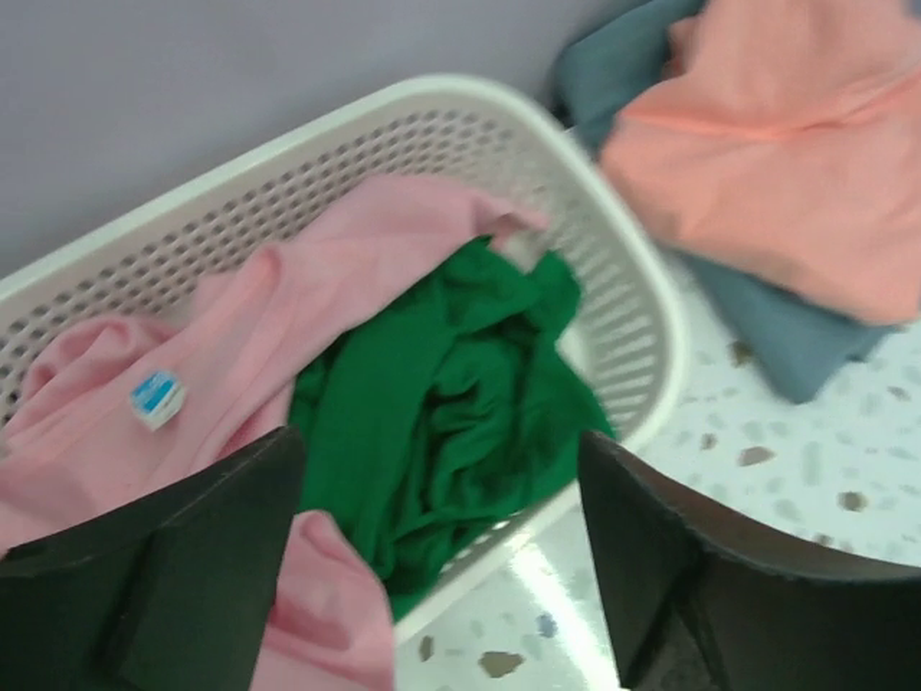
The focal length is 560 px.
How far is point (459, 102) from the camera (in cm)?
32.5
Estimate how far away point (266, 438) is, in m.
0.132
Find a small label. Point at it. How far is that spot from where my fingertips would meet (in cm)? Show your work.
Where the fingertips would meet: pixel (438, 443), depth: about 14.8 cm
Small label: pixel (159, 396), depth: about 27.6 cm
Forward = object depth - fingertip depth = 27.6 - 14.8 = 12.8 cm
Right of the fingertips: about -14.6 cm
Down from the fingertips: about -0.1 cm
Total distance = sqrt(forward^2 + right^2 + down^2) = sqrt(12.8^2 + (-14.6)^2 + (-0.1)^2) = 19.4 cm
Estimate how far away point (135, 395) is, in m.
0.275
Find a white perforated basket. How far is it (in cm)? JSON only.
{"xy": [465, 128], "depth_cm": 34.2}
